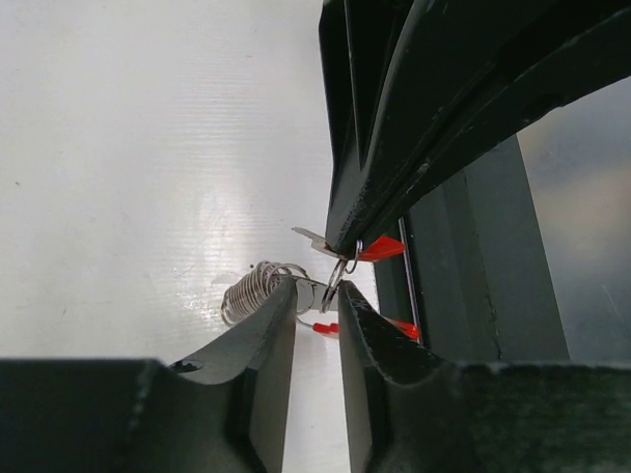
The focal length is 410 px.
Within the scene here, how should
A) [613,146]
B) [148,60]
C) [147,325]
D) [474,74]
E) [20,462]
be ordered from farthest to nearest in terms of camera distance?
[613,146] → [148,60] → [147,325] → [474,74] → [20,462]

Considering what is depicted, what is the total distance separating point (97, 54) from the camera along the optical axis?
0.329m

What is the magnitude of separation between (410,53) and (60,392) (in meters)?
0.081

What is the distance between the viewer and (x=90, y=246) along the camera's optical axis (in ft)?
0.943

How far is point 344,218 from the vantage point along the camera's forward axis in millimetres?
134

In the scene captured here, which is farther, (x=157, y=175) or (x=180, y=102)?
(x=180, y=102)

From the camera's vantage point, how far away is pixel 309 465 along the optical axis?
11.00 inches

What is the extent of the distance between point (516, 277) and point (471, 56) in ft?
1.047

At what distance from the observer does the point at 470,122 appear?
97 mm

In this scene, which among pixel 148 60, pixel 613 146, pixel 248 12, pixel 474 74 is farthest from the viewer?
pixel 613 146

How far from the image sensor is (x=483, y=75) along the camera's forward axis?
0.086m

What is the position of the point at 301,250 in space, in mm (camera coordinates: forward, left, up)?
(322, 11, -11)

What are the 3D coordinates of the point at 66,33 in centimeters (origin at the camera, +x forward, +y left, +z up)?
(32.8, 20.0, 16.3)

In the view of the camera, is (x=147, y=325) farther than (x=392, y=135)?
Yes

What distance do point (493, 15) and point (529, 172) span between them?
0.366 metres

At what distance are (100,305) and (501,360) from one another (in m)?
0.310

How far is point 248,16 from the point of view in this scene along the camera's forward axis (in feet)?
1.222

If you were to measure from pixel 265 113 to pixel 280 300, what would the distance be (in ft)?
0.857

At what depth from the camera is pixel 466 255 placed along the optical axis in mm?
352

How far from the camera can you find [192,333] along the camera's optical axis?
0.941ft

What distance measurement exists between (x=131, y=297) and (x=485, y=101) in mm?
265

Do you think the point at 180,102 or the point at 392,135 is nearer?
the point at 392,135

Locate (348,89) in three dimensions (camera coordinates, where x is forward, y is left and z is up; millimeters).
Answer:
(136, -11, 49)
